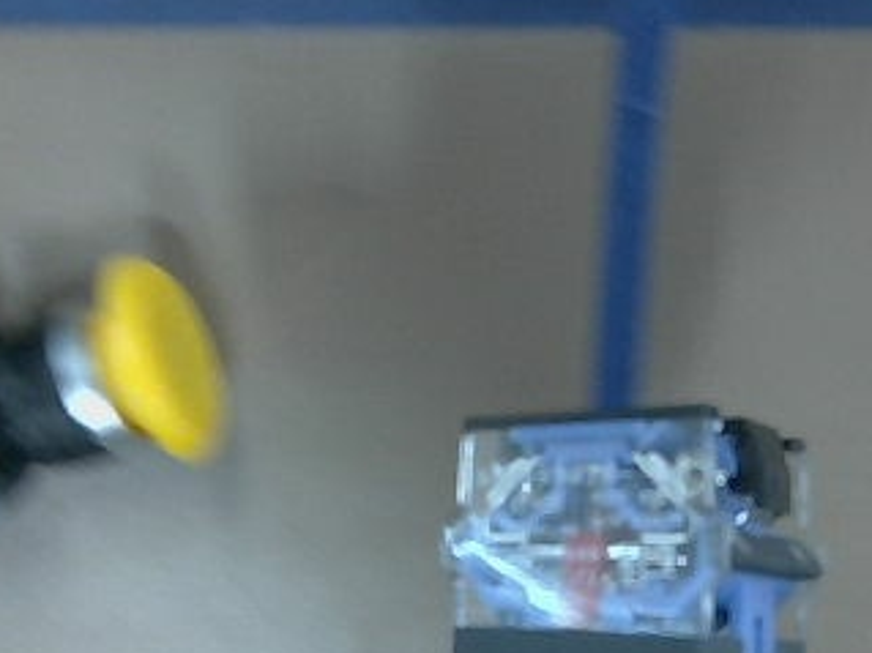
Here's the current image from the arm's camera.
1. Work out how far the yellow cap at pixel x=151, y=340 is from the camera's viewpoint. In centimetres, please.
24.5 centimetres
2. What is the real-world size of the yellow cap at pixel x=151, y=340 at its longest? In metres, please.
0.044 metres
